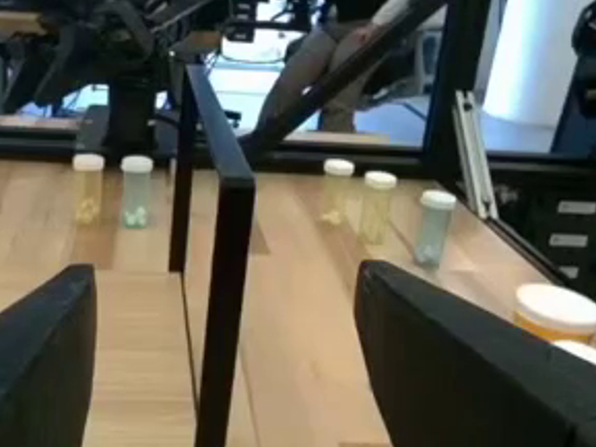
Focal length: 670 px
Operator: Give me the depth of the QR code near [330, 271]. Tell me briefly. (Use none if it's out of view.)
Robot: none
Operator: hey which is further back, the bottle cap near [561, 305] or the spot at [549, 427]
Tell me briefly. (Use none if it's out of view.)
Robot: The bottle cap near [561, 305] lies farther out.
Operator: Which object, the spot at [285, 359] or the spot at [512, 60], has more distance to the camera? Tell me briefly.
Robot: The spot at [512, 60], it's more distant.
Operator: How much distance separates the camera from the spot at [506, 332]? Tell me briefly.
Robot: 8.5 centimetres or so.
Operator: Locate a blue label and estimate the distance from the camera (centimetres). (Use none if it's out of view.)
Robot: none
